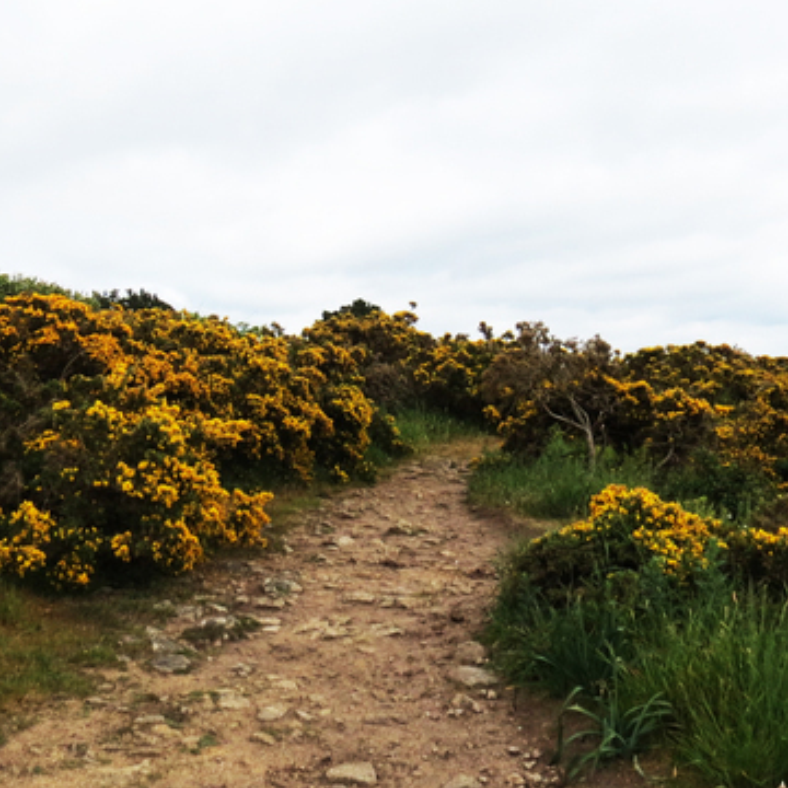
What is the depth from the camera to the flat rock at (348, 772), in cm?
527.0
